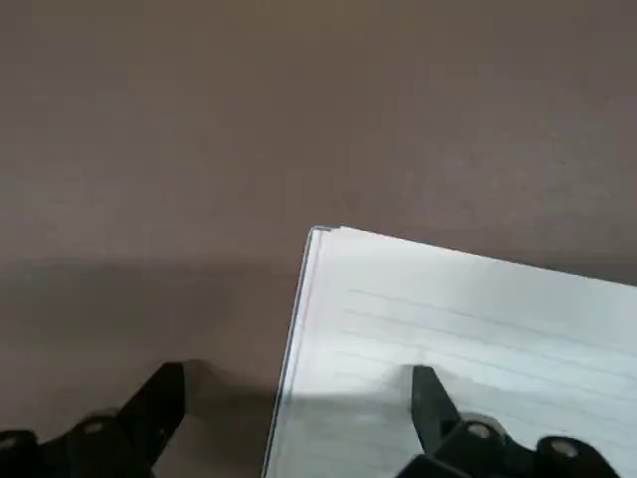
I want to know how far the surface at (x=366, y=67) is from the surface at (x=468, y=93). In inches, please.
Answer: Best guess: 1.6 in.
how far is it the surface at (x=569, y=402) to the surface at (x=100, y=32)
In inches, please.
Answer: Close to 9.0 in.
What's the camera depth reading for the surface at (x=100, y=32)? In inches, please.
Answer: It's roughly 6.0 in from the lens.
Does the surface at (x=421, y=269) sit beyond the 8 in mark from the camera? Yes or no?
Answer: No
How far is it from the surface at (x=423, y=174) over to the surface at (x=116, y=227)? In inches, please.
Answer: Close to 4.8 in.
